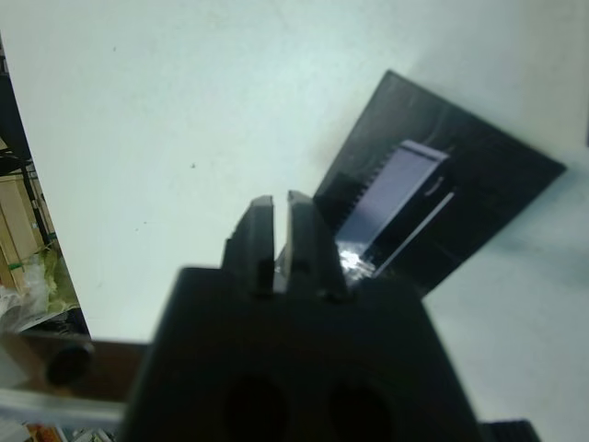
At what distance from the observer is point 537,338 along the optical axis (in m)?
0.106

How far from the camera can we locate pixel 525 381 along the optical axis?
4.40 inches

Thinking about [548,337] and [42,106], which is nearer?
[548,337]

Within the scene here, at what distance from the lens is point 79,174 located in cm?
30.0

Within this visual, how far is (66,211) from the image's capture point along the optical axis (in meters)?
0.358

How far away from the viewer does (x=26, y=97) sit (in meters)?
0.330

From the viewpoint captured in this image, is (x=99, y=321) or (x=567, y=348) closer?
(x=567, y=348)

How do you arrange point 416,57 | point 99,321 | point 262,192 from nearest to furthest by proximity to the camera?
1. point 416,57
2. point 262,192
3. point 99,321

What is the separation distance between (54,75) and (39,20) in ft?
0.182

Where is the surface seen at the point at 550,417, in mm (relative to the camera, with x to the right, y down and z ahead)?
(117, 84, 110)

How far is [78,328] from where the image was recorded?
3.095 meters

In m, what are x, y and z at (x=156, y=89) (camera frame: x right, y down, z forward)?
(-0.086, -0.092, 0.188)

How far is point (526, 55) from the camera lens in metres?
0.083

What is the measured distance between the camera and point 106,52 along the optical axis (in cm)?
20.8

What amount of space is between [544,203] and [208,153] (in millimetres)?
168

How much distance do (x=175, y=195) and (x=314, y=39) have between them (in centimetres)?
14.7

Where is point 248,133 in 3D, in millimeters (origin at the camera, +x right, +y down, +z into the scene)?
(-18, -51, 156)

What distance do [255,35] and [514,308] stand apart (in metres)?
0.170

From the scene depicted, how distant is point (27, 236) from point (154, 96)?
256.6 centimetres

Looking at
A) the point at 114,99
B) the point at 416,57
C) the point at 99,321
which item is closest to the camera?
the point at 416,57

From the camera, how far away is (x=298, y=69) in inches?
5.06

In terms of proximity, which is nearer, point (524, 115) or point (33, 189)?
point (524, 115)

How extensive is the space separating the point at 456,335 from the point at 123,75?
0.270 metres
